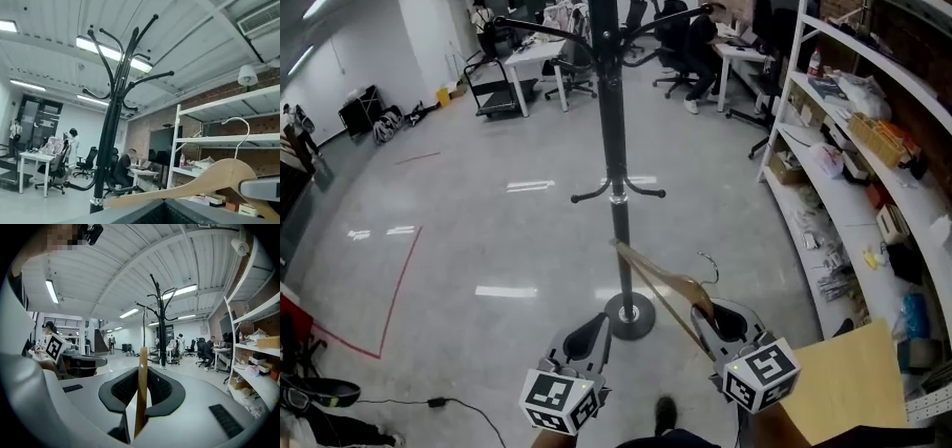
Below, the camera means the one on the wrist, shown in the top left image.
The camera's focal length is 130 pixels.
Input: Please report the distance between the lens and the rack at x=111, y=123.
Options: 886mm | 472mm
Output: 472mm
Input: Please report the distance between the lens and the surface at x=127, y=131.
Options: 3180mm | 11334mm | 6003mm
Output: 6003mm
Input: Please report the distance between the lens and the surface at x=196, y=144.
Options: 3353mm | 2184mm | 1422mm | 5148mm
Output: 2184mm
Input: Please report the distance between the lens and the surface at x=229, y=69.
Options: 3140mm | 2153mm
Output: 2153mm
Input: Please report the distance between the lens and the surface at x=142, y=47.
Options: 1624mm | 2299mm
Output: 2299mm
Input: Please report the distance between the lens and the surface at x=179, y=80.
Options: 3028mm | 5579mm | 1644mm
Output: 3028mm
